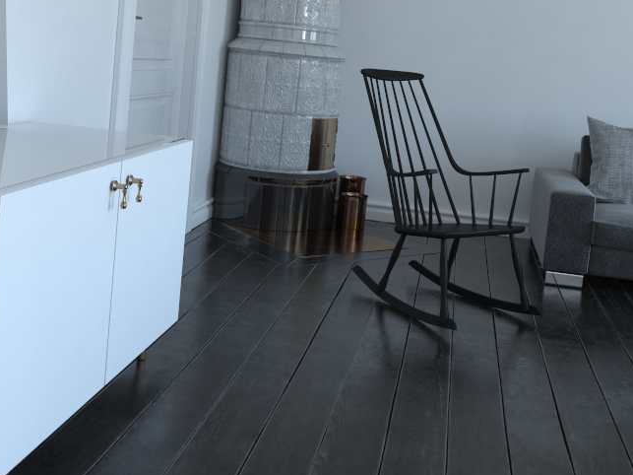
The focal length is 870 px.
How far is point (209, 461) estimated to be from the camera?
2.33m

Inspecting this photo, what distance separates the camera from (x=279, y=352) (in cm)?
314

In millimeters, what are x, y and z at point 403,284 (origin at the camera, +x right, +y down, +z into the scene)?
(414, 219, 4173)

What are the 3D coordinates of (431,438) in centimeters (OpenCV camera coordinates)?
(33, 57, 257)

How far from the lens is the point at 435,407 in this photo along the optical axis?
109 inches

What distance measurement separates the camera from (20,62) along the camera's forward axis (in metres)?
2.82

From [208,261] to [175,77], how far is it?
99 cm

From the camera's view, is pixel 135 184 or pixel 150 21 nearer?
pixel 135 184

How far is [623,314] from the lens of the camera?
398cm

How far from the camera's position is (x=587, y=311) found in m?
3.98

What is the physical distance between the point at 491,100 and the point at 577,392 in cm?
276

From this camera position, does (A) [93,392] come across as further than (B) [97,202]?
Yes

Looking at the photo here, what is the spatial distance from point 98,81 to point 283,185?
174cm

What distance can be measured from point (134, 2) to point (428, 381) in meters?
1.94

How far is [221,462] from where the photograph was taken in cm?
233

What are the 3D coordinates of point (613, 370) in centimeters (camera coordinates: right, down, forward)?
(111, 49, 325)

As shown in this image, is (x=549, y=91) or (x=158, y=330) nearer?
(x=158, y=330)

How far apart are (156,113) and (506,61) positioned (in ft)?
7.52

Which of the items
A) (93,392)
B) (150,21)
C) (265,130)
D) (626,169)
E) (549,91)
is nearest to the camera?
(93,392)

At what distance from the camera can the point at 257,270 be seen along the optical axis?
4187mm

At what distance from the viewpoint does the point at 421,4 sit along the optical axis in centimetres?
533

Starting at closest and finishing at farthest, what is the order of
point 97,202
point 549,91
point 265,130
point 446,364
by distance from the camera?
1. point 97,202
2. point 446,364
3. point 265,130
4. point 549,91

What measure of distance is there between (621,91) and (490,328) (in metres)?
2.36
